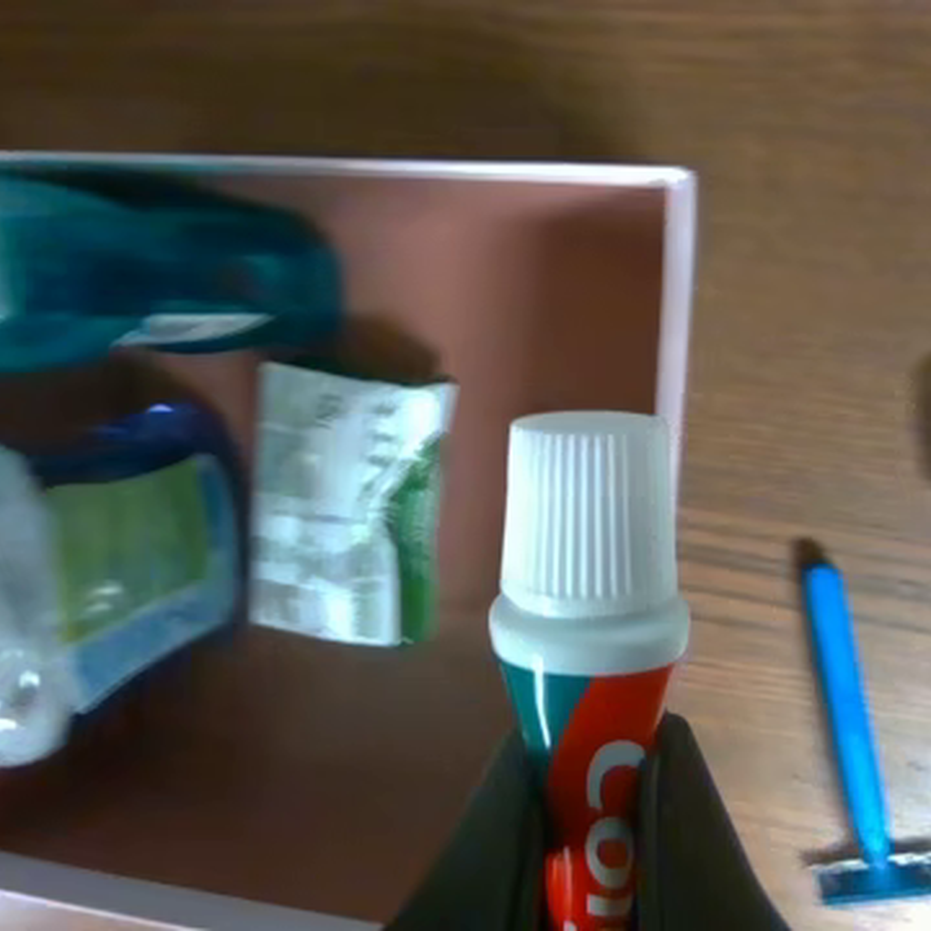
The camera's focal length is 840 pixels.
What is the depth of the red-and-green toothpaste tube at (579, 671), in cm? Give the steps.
True size ≈ 1.6 cm
Edges: (502, 671), (671, 671)
Apparent size = 671 − 502 = 169 px
Depth = focal length × true size / apparent size = 840 × 1.6 / 169 = 8.0 cm
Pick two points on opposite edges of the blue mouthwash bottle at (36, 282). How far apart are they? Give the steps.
True size ≈ 3.7 cm
Edges: (34, 368), (39, 179)
Apparent size = √((39 − 34)² + (368 − 179)²) = 189 px
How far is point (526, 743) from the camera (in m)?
0.082
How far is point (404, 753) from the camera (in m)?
0.295
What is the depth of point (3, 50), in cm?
28.4
